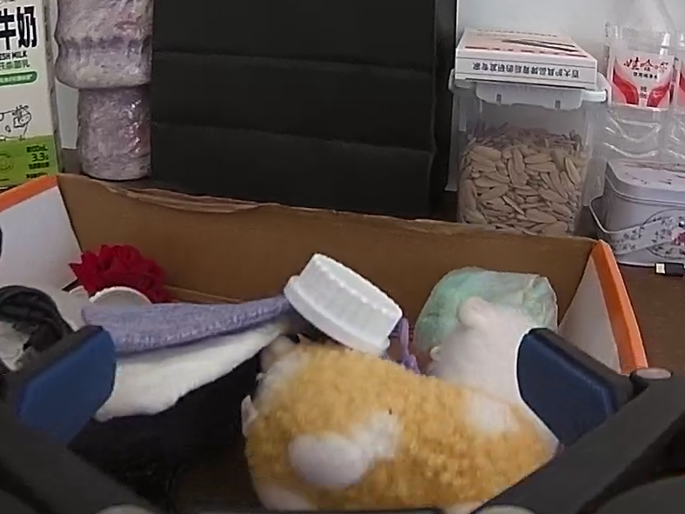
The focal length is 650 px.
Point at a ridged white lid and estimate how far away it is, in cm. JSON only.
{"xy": [339, 300], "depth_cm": 21.2}
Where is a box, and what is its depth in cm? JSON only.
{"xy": [10, 2], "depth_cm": 53.5}
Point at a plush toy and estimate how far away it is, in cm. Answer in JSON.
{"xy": [343, 430], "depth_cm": 17.4}
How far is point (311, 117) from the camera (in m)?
0.52
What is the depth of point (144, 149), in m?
0.61
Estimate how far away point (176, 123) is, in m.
0.57
